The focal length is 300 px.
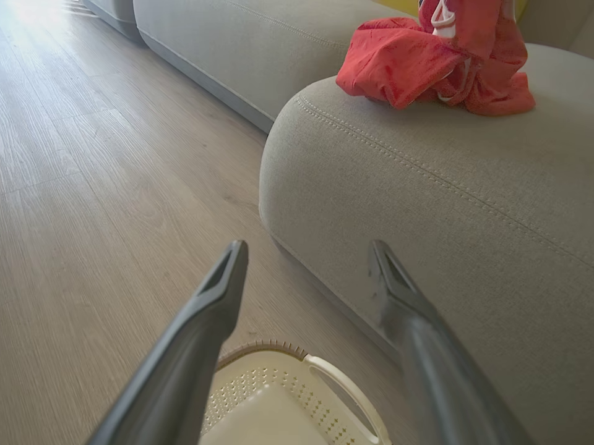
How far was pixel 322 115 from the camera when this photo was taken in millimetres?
375

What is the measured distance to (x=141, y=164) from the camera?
805mm

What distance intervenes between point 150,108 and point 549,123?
108.6 cm

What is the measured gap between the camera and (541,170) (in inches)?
11.06

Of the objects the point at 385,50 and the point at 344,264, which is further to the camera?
the point at 344,264

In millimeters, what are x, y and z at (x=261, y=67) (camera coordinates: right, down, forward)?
(-93, -402, 769)

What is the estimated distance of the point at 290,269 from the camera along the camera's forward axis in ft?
2.00

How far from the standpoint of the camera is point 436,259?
0.31 m

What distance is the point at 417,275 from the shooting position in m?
0.33

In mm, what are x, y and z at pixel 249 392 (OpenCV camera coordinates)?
(-59, 209, 378)

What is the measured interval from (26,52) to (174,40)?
0.76m

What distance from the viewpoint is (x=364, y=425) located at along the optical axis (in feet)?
1.04

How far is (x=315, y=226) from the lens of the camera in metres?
0.42

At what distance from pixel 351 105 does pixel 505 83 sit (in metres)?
0.18

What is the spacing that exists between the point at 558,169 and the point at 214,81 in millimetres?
980

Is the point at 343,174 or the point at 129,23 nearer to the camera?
the point at 343,174

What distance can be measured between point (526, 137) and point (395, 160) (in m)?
0.15

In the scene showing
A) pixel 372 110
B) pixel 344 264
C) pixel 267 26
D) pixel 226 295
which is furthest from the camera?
pixel 267 26

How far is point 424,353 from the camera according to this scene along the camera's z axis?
2.73 inches

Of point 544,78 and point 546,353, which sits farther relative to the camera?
point 544,78

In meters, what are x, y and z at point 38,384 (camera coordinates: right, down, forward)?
(-0.363, 0.228, 0.432)

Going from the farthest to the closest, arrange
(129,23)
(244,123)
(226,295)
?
(129,23)
(244,123)
(226,295)

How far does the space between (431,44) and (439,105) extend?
0.08 metres
